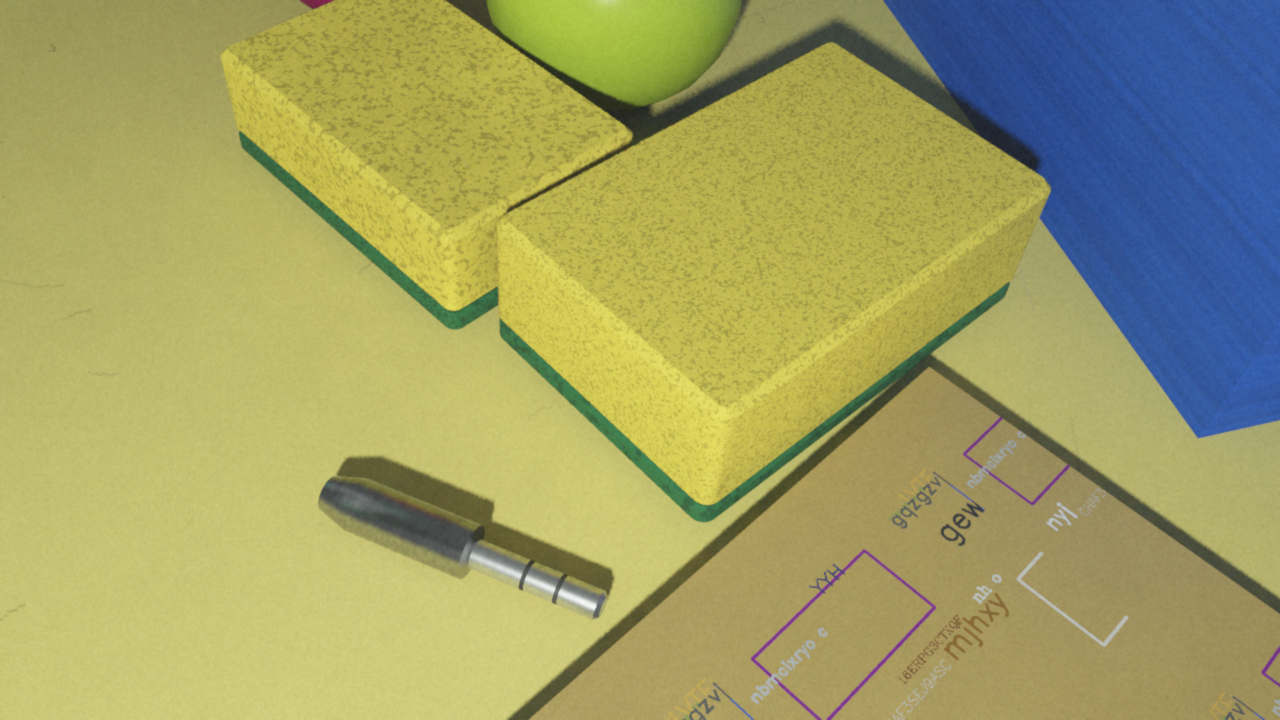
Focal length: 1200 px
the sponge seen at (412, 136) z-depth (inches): 12
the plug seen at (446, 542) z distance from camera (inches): 10
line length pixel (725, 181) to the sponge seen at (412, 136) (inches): 3
